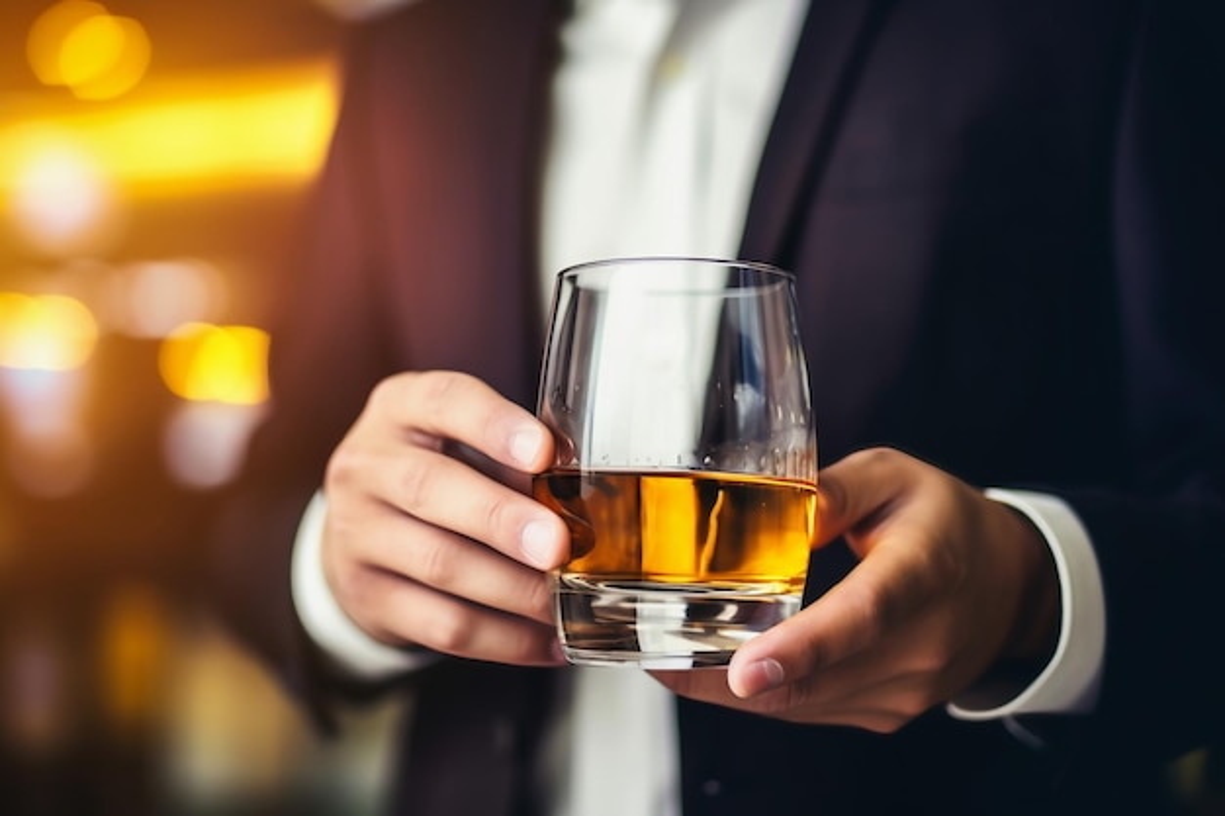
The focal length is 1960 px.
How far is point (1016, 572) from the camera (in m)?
0.616
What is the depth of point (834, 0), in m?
0.705
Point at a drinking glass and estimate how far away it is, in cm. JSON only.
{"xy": [678, 458], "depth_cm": 51.6}
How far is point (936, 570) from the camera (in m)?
0.558
